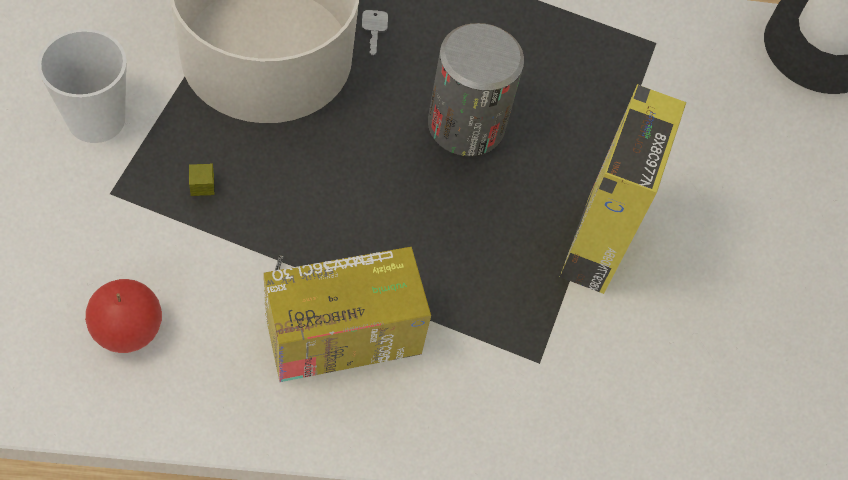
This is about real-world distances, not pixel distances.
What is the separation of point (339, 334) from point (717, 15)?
0.57 m

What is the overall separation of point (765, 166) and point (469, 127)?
300 millimetres

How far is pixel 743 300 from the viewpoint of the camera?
3.375 feet

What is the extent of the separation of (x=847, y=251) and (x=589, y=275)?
0.26 m

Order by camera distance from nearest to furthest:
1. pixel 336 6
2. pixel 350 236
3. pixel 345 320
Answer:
pixel 345 320 < pixel 350 236 < pixel 336 6

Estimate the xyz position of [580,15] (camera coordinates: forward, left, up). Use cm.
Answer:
(117.6, -16.0, 23.0)

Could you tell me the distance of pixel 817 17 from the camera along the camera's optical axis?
44.08 inches

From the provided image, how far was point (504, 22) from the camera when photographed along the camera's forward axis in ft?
3.81

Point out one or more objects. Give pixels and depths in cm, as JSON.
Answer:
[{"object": "box", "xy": [345, 313], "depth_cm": 89.6}, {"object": "can", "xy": [474, 88], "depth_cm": 98.1}]

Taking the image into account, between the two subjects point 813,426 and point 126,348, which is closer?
point 126,348

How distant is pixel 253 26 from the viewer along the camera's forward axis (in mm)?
1120

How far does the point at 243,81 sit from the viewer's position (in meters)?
1.01

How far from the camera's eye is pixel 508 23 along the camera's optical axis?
1160 millimetres

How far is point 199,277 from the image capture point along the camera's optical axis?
3.229 ft

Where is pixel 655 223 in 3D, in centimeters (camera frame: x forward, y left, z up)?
(106.0, -21.4, 1.5)

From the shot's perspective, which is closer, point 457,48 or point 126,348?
point 126,348

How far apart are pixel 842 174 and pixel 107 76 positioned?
70.0 centimetres

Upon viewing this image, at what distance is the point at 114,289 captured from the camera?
91.1 centimetres
